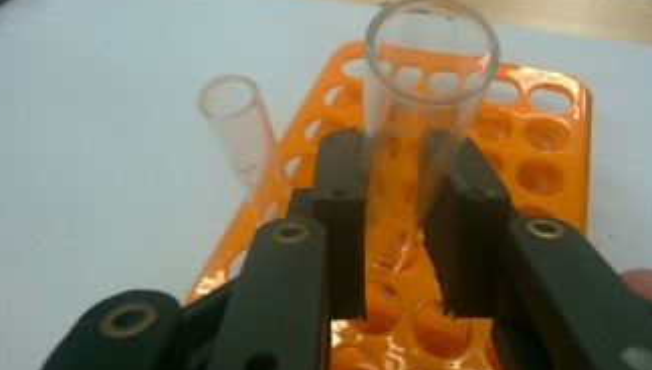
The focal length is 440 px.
[request] what is distance of point 489,322 to the camera
Use mm. Leave out the unit.
[reply] 138
[request] What's the depth of point 233,231 in this frame, in mm? Leave out the unit.
[reply] 169
[request] Which one is closer up, point 584,134 or point 544,15?
[reply] point 584,134
